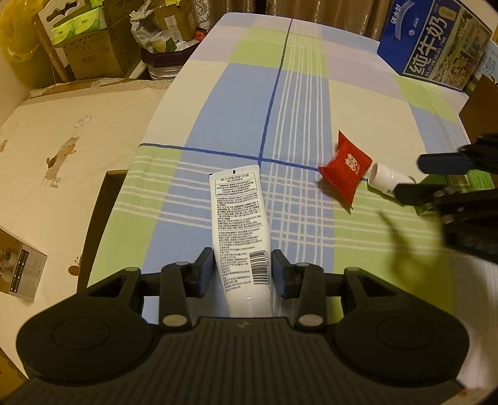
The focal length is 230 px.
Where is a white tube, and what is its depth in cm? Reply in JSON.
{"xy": [240, 224], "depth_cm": 17.3}
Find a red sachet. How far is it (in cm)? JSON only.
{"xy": [345, 168], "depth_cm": 18.9}
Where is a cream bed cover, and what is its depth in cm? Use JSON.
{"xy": [62, 150], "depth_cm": 59.0}
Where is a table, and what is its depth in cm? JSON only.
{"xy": [218, 112], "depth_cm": 24.8}
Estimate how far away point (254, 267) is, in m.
0.16
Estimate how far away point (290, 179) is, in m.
0.21
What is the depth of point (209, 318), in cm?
6.1
